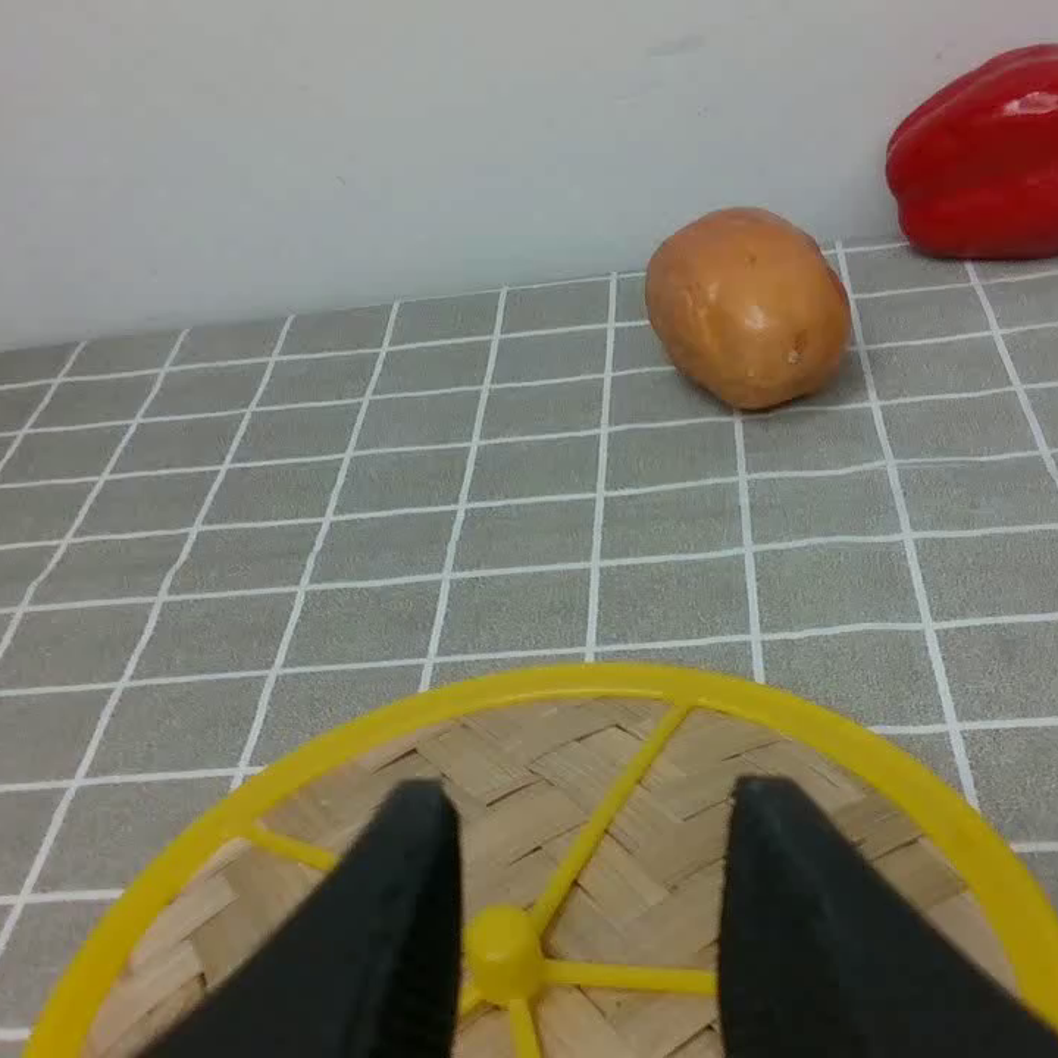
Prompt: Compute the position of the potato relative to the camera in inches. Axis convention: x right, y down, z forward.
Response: 2.4, -3.0, 16.7

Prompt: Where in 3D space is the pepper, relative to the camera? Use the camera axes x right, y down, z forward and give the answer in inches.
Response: 6.3, -5.5, 18.7

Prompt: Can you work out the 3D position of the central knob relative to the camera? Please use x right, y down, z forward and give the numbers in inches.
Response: -0.5, 2.9, 9.9

